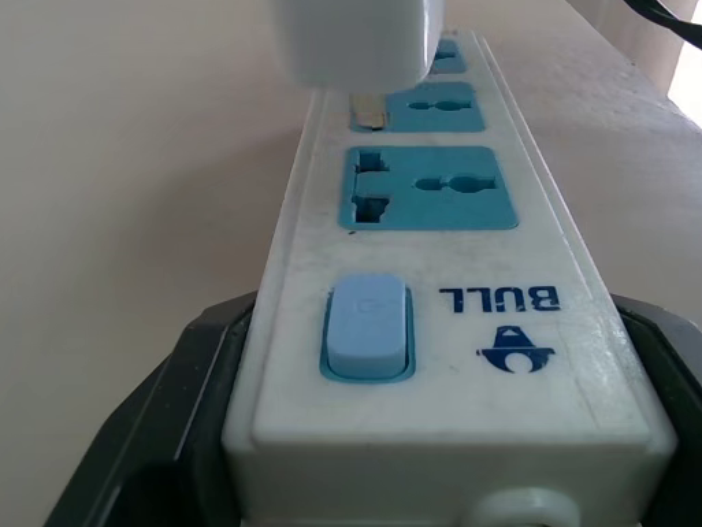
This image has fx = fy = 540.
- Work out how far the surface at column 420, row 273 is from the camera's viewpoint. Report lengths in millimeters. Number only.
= 86
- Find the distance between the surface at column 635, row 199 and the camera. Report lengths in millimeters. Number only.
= 169
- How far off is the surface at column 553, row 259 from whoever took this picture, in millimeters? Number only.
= 88
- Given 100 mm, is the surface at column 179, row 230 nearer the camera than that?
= nope
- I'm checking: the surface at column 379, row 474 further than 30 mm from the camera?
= yep
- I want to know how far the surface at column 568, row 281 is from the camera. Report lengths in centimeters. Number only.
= 8
